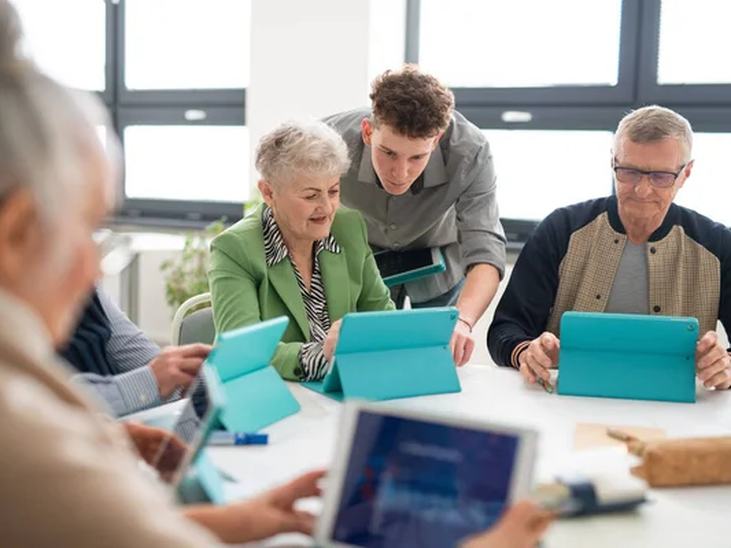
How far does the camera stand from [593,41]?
14.7 feet

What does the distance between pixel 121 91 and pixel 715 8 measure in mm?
3576

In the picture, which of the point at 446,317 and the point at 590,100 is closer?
the point at 446,317

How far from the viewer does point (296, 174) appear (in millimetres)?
2438

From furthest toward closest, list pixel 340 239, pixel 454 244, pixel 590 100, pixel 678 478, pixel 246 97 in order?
pixel 246 97, pixel 590 100, pixel 454 244, pixel 340 239, pixel 678 478

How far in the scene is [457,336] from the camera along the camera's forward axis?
7.66 ft

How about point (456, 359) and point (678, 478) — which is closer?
point (678, 478)

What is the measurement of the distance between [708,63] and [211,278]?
2810mm

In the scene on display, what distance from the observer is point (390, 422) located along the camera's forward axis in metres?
1.20

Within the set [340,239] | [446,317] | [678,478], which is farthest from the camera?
[340,239]

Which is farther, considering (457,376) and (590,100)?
(590,100)

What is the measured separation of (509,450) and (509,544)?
0.41ft

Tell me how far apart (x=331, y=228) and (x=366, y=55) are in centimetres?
227

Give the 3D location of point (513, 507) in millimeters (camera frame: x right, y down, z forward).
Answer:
(173, 274, 1126)

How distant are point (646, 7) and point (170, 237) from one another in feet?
9.10

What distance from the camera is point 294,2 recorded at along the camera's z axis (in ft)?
16.0

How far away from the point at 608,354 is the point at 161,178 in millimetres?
4246

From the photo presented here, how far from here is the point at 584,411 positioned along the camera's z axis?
2107 millimetres

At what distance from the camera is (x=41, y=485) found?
0.69 m

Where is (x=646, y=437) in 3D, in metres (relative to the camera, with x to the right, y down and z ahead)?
(0.54, 0.32, 1.85)

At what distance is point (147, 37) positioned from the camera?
19.6ft

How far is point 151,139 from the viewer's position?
6.02 meters

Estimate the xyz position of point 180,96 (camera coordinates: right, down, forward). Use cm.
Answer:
(-112, -107, 578)
